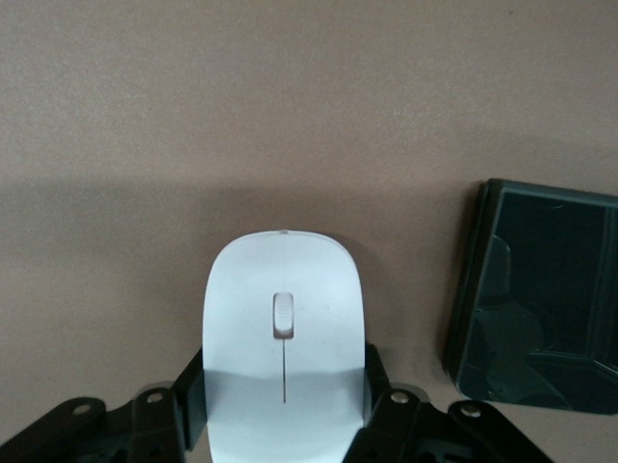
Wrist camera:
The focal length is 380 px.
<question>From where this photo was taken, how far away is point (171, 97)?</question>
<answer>13.6 centimeters</answer>
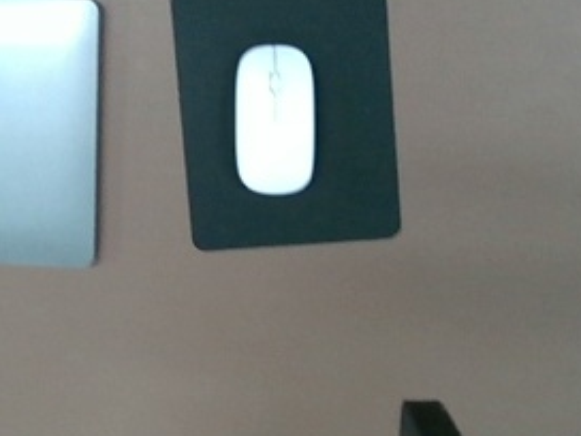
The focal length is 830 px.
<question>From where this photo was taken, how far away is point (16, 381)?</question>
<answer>68.2 centimeters</answer>
